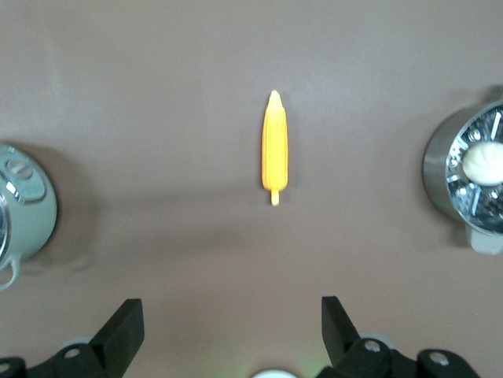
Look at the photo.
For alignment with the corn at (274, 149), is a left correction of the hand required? no
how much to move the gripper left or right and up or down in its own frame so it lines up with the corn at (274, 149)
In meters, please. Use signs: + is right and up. (0.053, 0.088)
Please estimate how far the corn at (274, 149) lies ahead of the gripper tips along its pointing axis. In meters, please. 0.401
